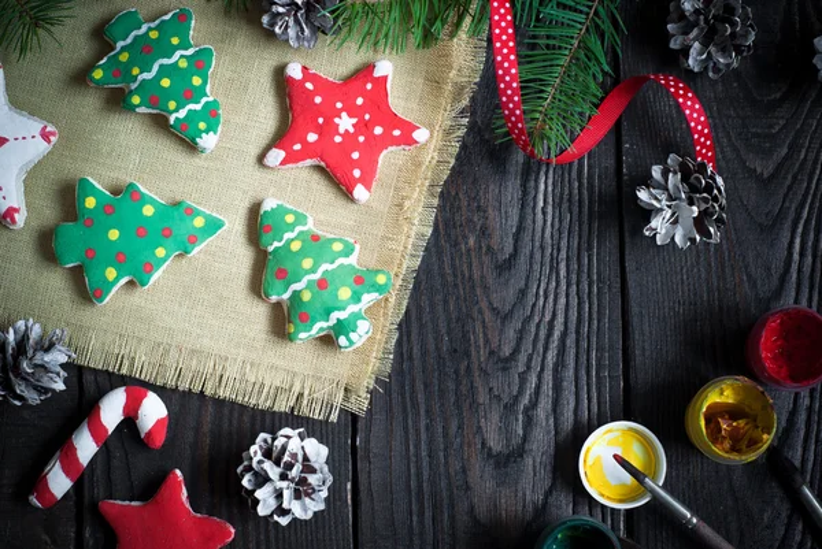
- If I'm looking through this camera, how far away is the point at (52, 227)? Use millimetres. Leave out the unit.
= 574
- Give me the range from the camera to the decorated sugar cookie at (129, 236). Use millimetres. Leave out the unit.
= 566
- how far away is the paint jar lid from the camera in this shot
Use millimetres. Leave out the unit.
= 589
- How far does the red and white striped candy cane lie from the point of view of this shot? Use millimetres. Leave out the unit.
= 567
